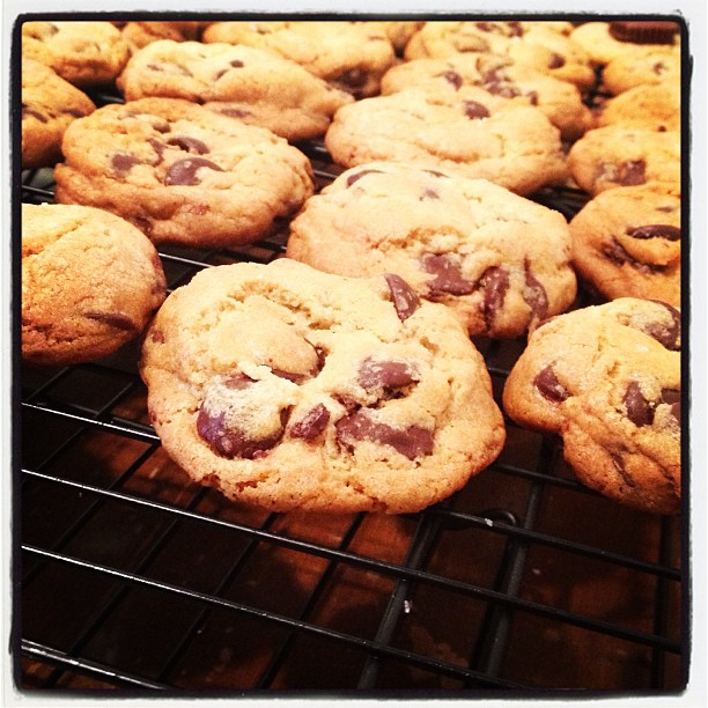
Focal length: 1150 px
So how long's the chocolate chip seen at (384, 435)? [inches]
0.8 in

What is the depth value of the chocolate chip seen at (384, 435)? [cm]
23.1 cm

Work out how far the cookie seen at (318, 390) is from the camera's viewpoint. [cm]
23.3 cm

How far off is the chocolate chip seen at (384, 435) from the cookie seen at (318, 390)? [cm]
1.6 cm

